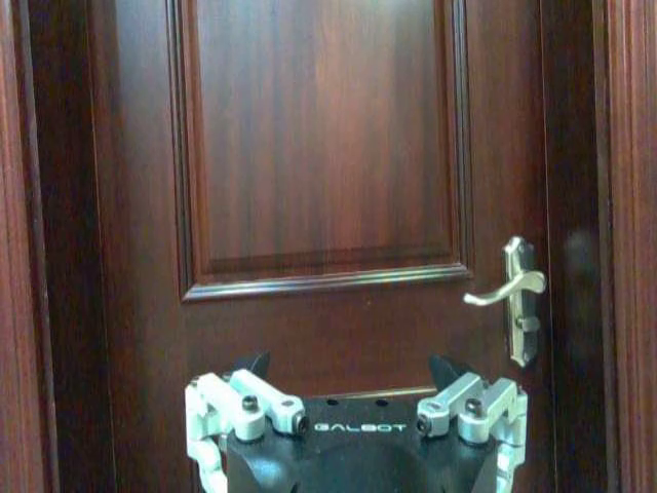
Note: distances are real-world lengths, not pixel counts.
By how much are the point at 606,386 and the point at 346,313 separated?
35.4 cm

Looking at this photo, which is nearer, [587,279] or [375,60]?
[587,279]

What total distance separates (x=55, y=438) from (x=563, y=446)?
0.729 m

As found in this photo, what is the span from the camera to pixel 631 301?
1.385 ft

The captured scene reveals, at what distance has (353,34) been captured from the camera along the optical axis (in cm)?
54.1

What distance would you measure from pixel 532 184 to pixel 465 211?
10.9 cm

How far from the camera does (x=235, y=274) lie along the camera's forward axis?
53.9 centimetres

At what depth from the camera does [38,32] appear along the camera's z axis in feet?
1.484

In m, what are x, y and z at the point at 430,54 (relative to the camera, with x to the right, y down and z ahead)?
(0.154, -0.233, 0.539)

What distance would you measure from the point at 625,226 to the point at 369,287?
13.29 inches

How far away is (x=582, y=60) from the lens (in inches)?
18.09

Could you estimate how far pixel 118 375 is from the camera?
0.536 meters

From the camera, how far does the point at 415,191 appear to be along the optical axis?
540 millimetres

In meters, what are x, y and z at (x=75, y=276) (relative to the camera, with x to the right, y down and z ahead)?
(-0.375, 0.030, 0.486)

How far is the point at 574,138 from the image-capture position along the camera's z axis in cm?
47.8

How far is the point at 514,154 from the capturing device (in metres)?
0.535

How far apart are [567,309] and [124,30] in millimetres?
755

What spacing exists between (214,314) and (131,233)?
0.535 ft

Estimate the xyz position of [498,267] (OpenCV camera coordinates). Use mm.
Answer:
(262, 22, 537)

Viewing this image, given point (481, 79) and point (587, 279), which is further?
point (481, 79)
